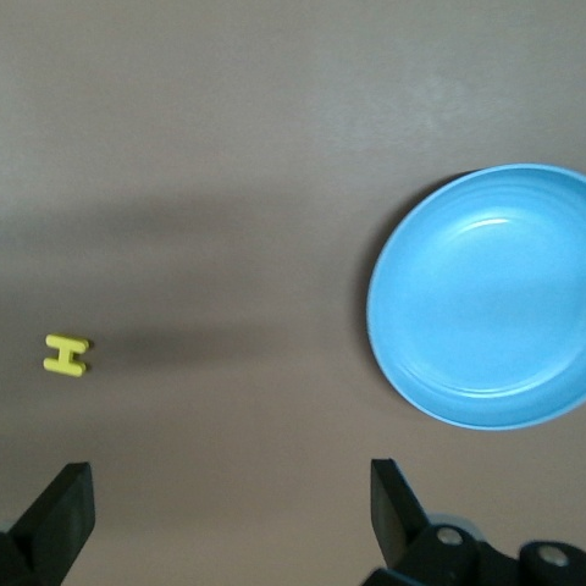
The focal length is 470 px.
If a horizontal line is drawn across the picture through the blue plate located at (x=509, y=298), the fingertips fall below it.
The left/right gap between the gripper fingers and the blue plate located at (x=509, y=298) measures 19.8 centimeters right.
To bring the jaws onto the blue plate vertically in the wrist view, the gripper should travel 3.5 centimeters up.
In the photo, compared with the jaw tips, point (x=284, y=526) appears lower.
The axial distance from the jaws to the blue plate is 19.5 centimeters.
